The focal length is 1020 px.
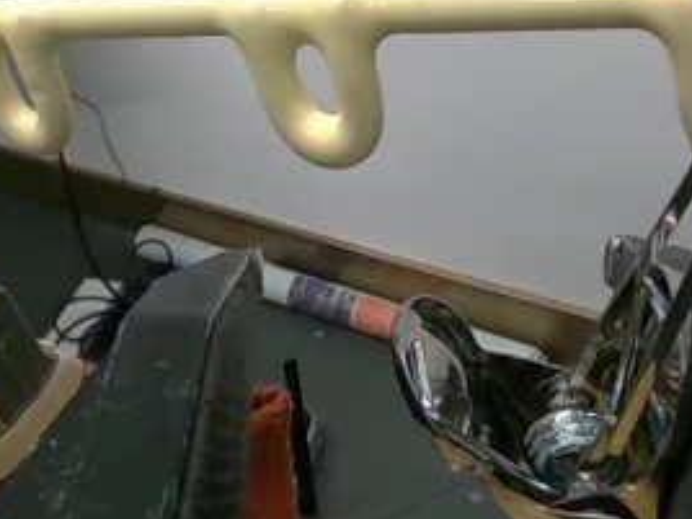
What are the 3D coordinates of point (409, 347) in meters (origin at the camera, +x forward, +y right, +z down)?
(0.101, 0.006, 0.008)

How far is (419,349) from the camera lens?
0.328ft

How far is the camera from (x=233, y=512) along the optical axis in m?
0.08

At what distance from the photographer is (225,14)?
0.09 m

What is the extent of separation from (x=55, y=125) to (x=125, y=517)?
0.06m

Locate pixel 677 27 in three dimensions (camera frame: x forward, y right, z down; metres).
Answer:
(0.072, 0.024, -0.017)

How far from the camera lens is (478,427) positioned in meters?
0.10

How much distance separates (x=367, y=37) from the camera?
8.3 cm

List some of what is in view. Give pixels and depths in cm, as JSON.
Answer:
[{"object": "bare metal clip", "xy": [582, 458], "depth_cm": 8.7}]

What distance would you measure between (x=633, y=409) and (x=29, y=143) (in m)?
0.07

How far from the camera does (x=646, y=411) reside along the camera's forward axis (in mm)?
85

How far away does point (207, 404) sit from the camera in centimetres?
7.4

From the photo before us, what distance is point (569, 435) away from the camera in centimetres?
8.9
